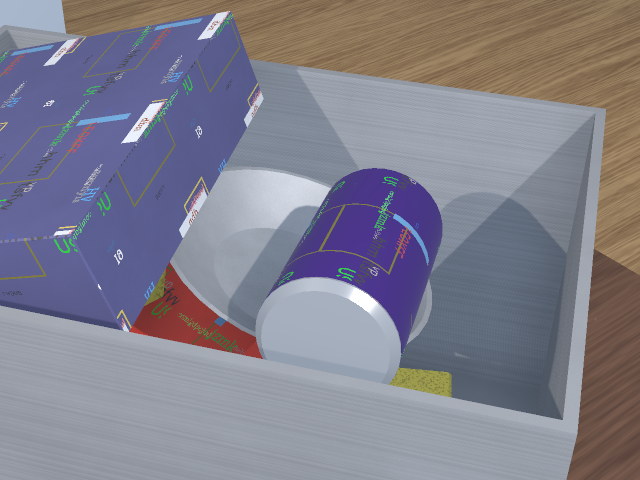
Could you estimate how far the box at 113,160 is from the camera, in cm? Round it.

45

Note to self: check how much farther the point at 523,108 is from the camera than the point at 242,364. In cm, please. Round it.

19

dist the point at 242,364 to the can at 354,279, in cm? Round it.

7

Along the viewing direction, how far away is the can at 354,279, in cm? Round it.

43

